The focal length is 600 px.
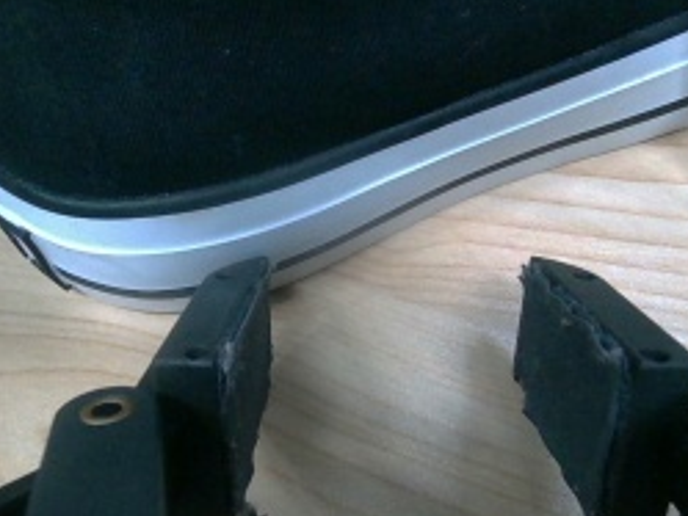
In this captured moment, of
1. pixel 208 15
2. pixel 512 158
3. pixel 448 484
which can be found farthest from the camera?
pixel 512 158

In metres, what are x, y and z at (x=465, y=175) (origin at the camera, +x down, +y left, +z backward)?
(-0.016, -0.024, -0.120)

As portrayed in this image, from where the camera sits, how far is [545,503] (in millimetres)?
98

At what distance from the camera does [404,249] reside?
0.124 metres

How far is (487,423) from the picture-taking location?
105mm

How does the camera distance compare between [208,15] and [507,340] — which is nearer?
[208,15]

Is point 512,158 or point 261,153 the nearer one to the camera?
point 261,153

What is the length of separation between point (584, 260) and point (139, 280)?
87 mm

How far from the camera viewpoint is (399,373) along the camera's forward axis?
0.110 m

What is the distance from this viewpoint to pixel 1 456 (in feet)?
0.329

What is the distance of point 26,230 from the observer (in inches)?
3.71

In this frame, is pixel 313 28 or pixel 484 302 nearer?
pixel 313 28

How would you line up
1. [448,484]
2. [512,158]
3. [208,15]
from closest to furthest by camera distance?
[208,15]
[448,484]
[512,158]

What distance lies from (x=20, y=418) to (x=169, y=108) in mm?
63

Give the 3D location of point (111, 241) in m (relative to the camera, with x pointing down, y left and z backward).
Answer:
(-0.003, 0.036, -0.092)

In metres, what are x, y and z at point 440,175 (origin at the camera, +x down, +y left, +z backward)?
(-0.016, -0.018, -0.116)

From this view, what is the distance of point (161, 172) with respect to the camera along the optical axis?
89 millimetres

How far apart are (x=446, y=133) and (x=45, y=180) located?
6.6 centimetres

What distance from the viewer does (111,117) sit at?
0.081 metres

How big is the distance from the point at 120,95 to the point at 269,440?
0.198 ft

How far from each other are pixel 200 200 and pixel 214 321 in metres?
0.028

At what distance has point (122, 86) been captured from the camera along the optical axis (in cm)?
7.9
